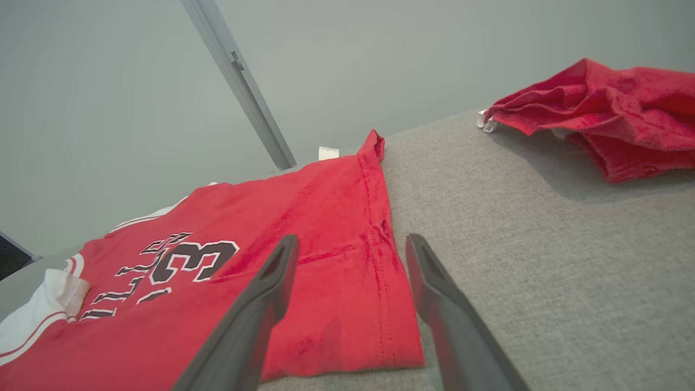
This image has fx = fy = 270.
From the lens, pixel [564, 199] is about 169 millimetres away.
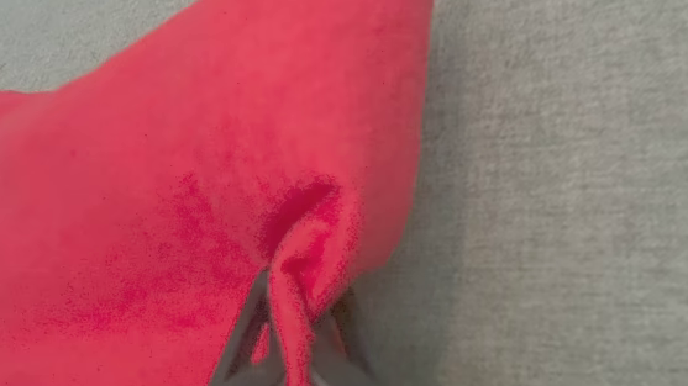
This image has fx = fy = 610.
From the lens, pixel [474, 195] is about 150 millimetres away.
